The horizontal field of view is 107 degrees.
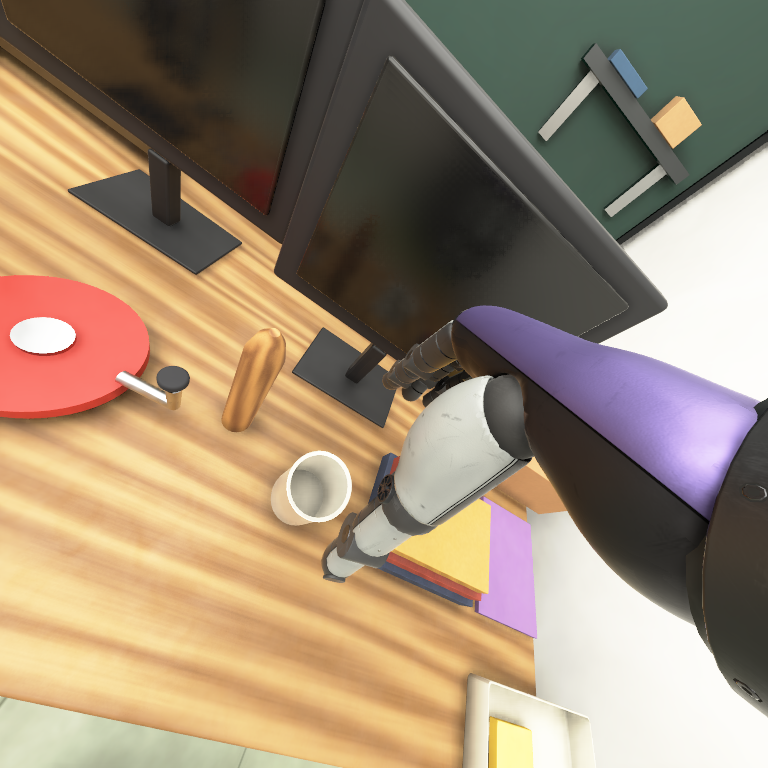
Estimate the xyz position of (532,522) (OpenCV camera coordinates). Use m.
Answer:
(0.514, 0.480, 0.973)

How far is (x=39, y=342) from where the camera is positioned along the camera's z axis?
36.2 centimetres

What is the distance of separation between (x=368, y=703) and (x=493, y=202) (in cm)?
70.5

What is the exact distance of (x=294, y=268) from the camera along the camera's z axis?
475mm

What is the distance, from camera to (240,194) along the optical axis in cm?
48.1

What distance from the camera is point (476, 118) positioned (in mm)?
286

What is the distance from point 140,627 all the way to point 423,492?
0.431 m

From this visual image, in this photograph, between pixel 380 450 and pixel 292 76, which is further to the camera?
pixel 380 450

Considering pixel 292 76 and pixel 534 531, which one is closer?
pixel 292 76

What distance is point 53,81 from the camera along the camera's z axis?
1.858 feet

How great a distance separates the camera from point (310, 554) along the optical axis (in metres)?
0.461

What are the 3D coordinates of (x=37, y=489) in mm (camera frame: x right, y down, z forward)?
(-416, 127, 338)

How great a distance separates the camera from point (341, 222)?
39.0cm

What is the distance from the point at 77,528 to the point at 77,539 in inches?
0.49

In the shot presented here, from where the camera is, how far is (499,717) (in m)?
0.503

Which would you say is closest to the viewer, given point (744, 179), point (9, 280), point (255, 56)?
point (255, 56)

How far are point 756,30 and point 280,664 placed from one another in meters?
2.023

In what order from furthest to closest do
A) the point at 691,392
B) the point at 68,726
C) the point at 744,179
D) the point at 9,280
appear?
the point at 744,179 > the point at 68,726 > the point at 9,280 > the point at 691,392

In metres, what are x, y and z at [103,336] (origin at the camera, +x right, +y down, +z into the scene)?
(-0.407, -0.069, 0.408)

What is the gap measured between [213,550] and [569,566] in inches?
36.51

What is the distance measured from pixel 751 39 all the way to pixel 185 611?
203.4 cm

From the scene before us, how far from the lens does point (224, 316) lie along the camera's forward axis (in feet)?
1.862

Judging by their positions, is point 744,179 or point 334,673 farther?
point 744,179
